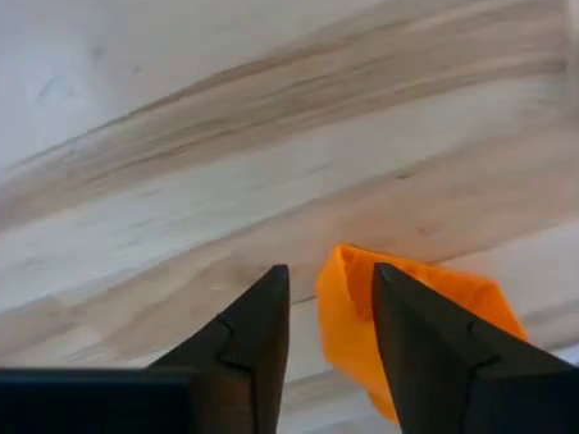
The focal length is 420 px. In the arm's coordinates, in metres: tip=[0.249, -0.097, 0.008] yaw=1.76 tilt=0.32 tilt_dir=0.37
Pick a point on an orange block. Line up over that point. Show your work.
Orange block: at (351, 337)
Spot straight below the gripper: (324, 224)
Error right in the image: about 0.006 m
Error up in the image: about -0.022 m
Image right, in the arm's axes = (cos(yaw), sin(yaw)) = (cos(1.76), sin(1.76)) = (-0.188, 0.982)
Image up, in the arm's axes = (-sin(yaw), cos(yaw)) = (-0.982, -0.188)
Move = error right * image right + error up * image up = 0.006 * (-0.188, 0.982) + (-0.022) * (-0.982, -0.188) = (0.020, 0.010) m
New position = tip + move = (0.249, -0.097) + (0.020, 0.010) = (0.269, -0.087) m
Distance to move = sqrt(0.020^2 + 0.010^2) = 0.022 m
Already lined up (within 0.02 m)? 0.022 >= 0.02, so no
